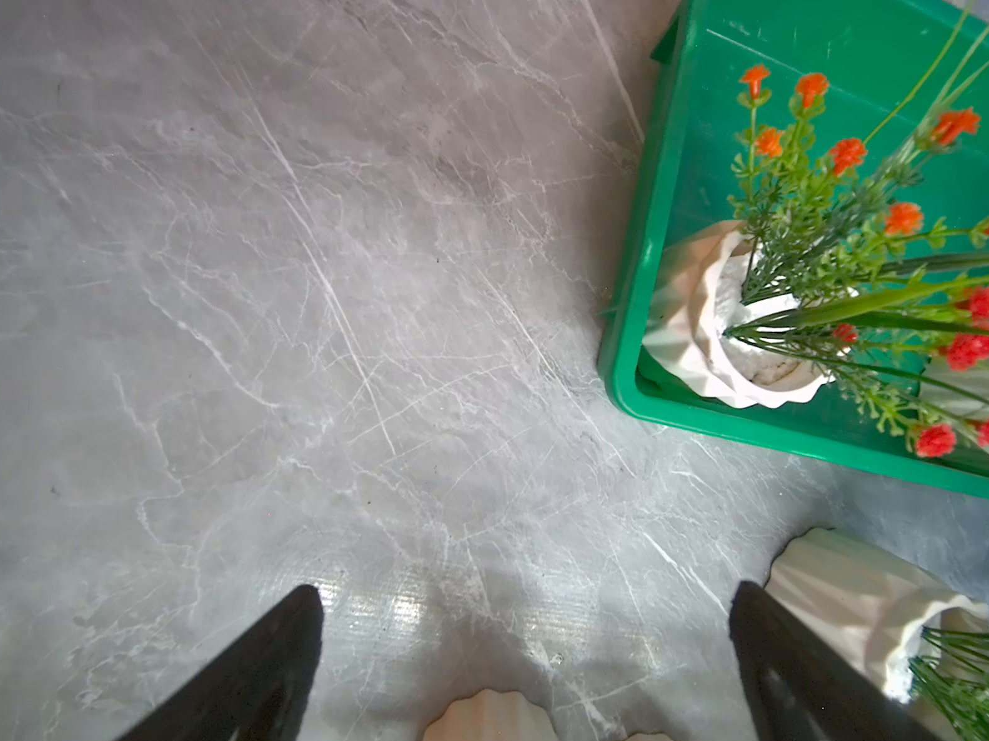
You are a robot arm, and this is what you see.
Query: In the camera image, which side of the orange flower at (906, 217), right or left, is the one farther from the gripper?
1) left
2) right
Result: 2)
Query: Rotate the picture 90 degrees clockwise: which edge, bottom or top, is the orange flower at (906, 217) now closer to?
1) bottom
2) top
Result: 1)
